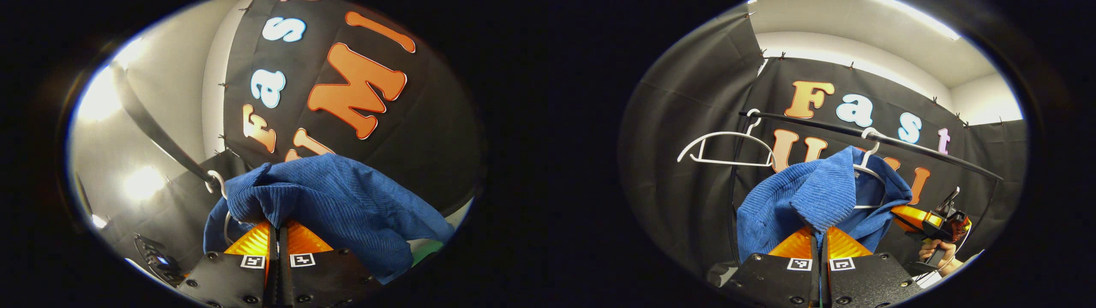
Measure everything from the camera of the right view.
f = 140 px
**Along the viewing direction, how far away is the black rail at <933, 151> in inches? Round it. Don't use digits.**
Nine inches.

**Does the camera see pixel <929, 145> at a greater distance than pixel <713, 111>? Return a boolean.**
True

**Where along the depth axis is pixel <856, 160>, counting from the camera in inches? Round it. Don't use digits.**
Ten inches.

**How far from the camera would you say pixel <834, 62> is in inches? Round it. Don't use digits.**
Thirty-two inches.

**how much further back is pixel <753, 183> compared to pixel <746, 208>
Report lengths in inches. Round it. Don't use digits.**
Twenty-eight inches.

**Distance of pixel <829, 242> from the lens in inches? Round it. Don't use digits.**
Four inches.

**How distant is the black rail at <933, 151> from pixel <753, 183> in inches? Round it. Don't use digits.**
Thirty-eight inches.

